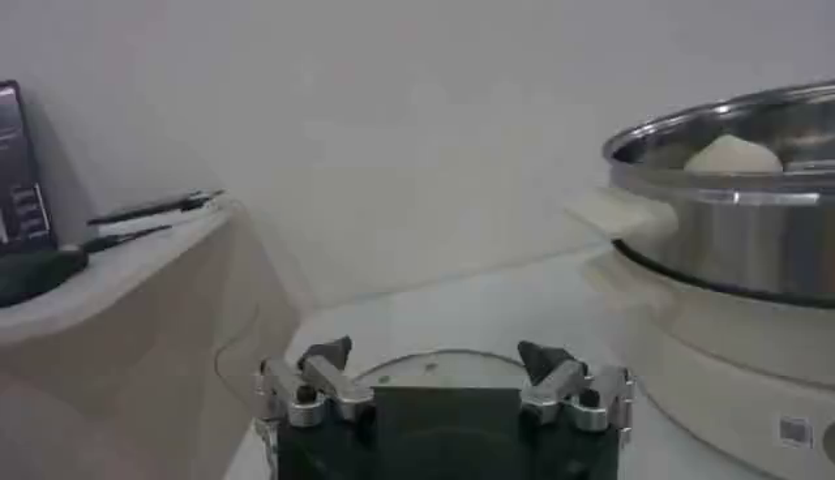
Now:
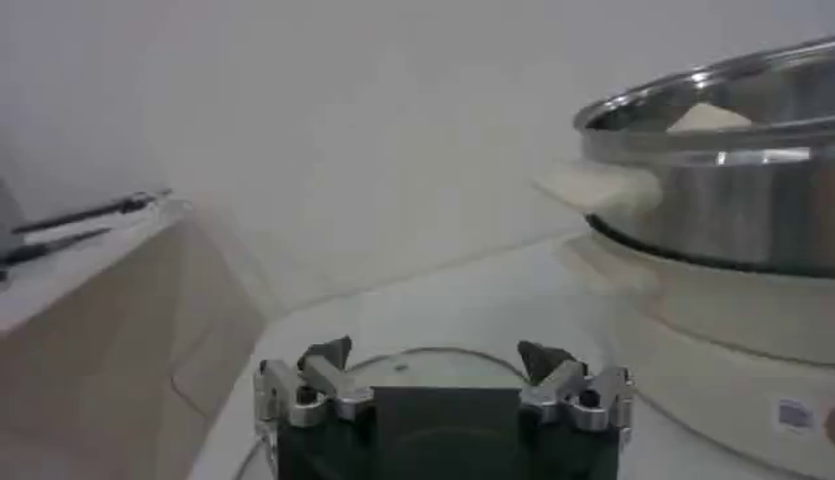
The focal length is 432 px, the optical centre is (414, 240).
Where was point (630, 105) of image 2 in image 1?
[658, 132]
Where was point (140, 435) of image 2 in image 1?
[181, 414]
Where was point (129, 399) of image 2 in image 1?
[174, 381]
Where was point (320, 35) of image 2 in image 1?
[366, 53]
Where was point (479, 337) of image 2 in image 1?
[504, 342]
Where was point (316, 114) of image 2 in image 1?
[359, 125]
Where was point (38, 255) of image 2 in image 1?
[111, 245]
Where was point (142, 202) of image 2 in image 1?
[200, 202]
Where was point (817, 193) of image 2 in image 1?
[818, 234]
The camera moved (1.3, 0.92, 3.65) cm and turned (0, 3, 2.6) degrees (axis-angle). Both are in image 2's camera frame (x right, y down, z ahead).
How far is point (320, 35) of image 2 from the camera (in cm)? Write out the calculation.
In image 1: (366, 53)
Lens distortion: small
Without the rotation = (366, 53) rotated by (0, -3, -2.6) degrees = (334, 54)
Shift in y = 54 − 35 = 19 px
Pixels from centre = 54 − 240 = -186 px
Depth = (focal length × move down − pixels from centre × move ahead) / shift = (432 × 0.92 − (-186) × 3.65) / 19 = (397.44 − (-678.9)) / 19 = 1076.34 / 19 = 56.6 cm
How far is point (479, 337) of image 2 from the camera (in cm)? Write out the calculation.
In image 1: (504, 342)
Lens distortion: small
Without the rotation = (504, 342) rotated by (0, -3, -2.6) degrees = (485, 337)
Shift in x = 485 − 479 = 6 px, too small to triangulate
Depth by eye ≈ 49.0 cm
